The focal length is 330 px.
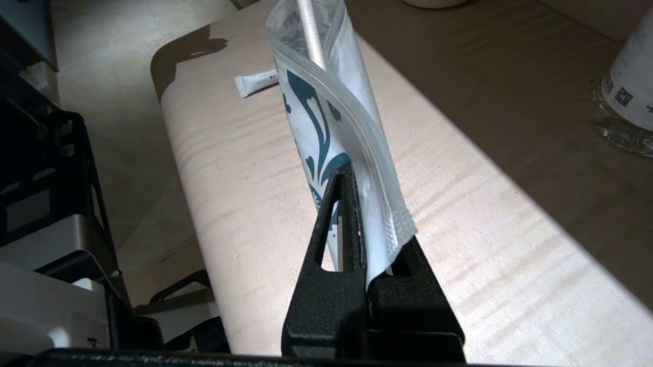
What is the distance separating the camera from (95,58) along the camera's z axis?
78.34 inches

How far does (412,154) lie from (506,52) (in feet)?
0.427

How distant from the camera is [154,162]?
4.580 feet

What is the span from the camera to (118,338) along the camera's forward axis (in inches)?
12.96

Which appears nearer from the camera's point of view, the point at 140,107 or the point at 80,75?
the point at 140,107

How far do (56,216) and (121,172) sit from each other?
1.166 metres

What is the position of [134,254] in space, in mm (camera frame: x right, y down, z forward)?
(-685, 255, 1169)

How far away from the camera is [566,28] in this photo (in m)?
0.273

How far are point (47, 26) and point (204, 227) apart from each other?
2.947m

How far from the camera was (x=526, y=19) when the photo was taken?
0.288 metres

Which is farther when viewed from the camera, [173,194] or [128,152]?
[128,152]

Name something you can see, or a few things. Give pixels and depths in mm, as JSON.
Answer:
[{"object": "tube", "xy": [257, 81], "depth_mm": 296}]

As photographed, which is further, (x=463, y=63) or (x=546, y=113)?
(x=463, y=63)

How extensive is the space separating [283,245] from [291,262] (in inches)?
0.51

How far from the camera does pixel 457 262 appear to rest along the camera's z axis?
0.189m

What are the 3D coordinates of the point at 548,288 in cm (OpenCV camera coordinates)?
(11.9, 5.6, 17.3)

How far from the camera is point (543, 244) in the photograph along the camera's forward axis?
18.5 centimetres

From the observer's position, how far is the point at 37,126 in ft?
1.461
